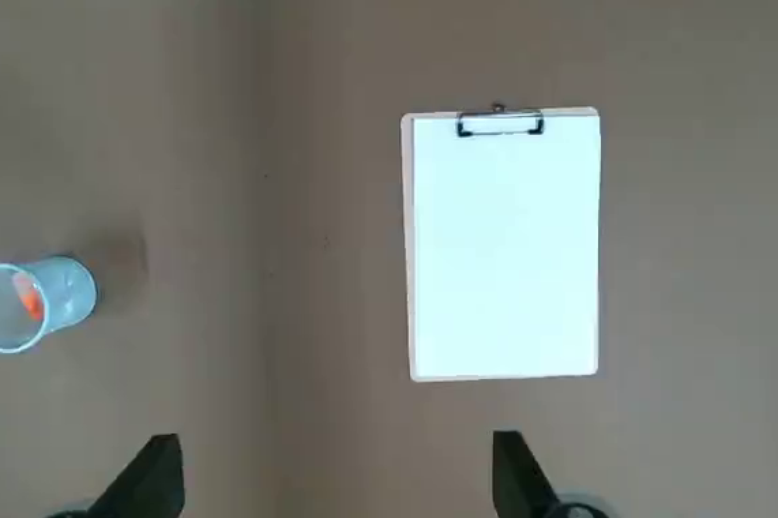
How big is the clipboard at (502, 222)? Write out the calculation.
Actual size: about 31.6 cm
Edges: (499, 104), (507, 378)
Size in the image = sqrt((507 - 499)^2 + (378 - 104)^2) = 274 px
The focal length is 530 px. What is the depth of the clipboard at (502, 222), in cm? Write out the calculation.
Depth = focal length * actual size / size in the image = 530 * 31.6 / 274 = 61.1 cm
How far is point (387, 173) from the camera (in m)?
0.598
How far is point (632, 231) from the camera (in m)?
0.602
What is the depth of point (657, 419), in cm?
62.4
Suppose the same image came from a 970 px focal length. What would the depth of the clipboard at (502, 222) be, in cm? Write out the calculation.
Depth = focal length * actual size / size in the image = 970 * 31.6 / 274 = 111.9 cm
